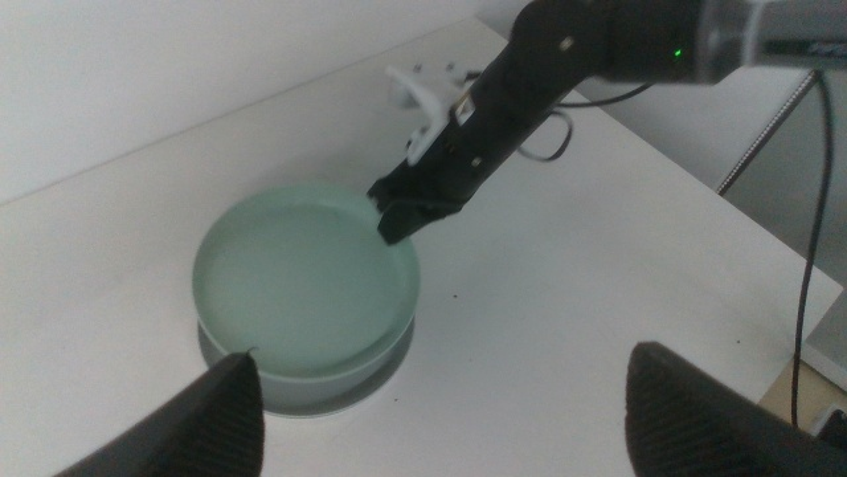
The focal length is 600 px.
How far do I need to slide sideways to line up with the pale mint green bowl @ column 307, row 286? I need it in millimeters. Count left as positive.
100

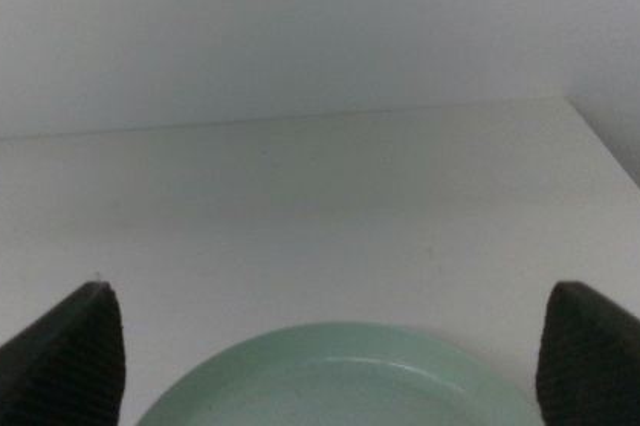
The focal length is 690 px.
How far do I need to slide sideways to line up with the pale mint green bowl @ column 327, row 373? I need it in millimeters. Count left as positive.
-11

